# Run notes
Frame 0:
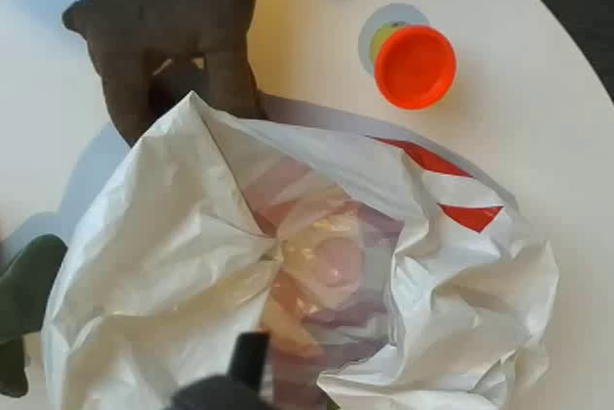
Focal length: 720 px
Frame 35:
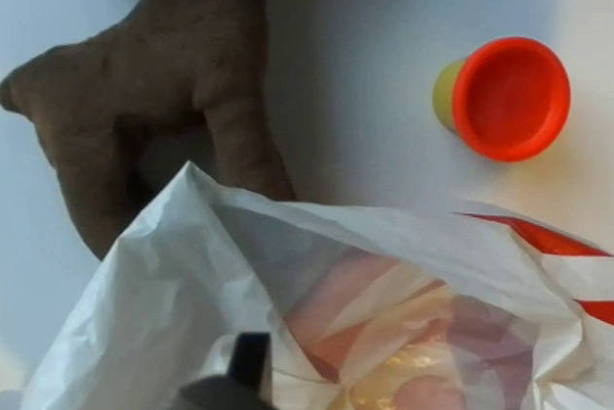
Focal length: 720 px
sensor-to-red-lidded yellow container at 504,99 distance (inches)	12
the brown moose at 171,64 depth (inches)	11
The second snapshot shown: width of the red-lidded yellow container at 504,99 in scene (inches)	2
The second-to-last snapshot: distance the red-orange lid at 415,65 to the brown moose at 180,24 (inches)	6
